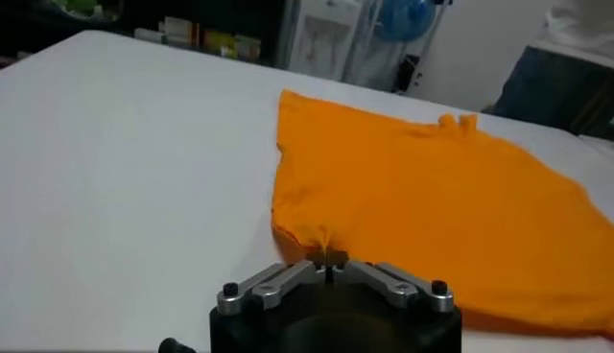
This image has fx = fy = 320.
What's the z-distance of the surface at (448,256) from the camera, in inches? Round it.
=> 13
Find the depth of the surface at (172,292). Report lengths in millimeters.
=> 240
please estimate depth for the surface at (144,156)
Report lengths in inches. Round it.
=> 14
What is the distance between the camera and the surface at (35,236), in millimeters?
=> 249
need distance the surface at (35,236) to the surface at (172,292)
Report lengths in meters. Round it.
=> 0.12
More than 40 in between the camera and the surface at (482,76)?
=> yes
